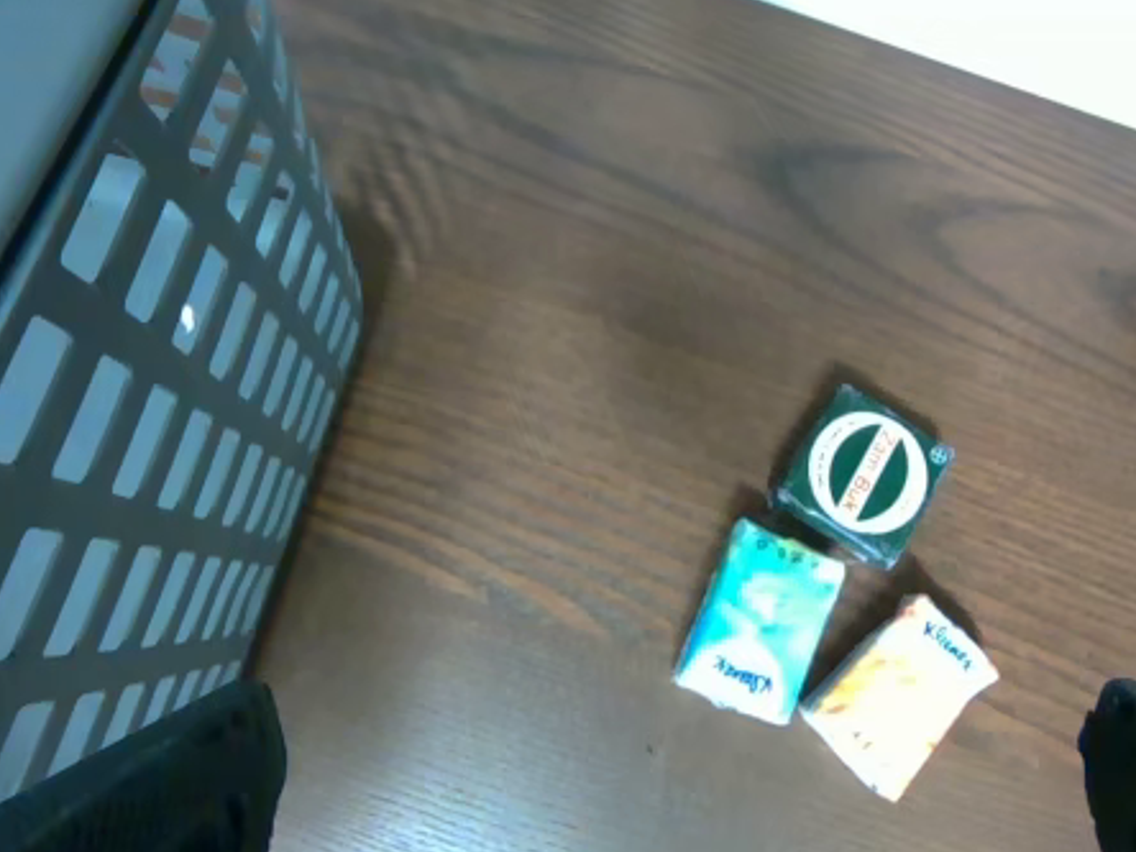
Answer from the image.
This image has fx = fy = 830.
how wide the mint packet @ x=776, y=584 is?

Around 50 mm across.

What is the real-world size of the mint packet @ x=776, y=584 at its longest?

It measures roughly 76 mm.

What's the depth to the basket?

I'd say 165 mm.

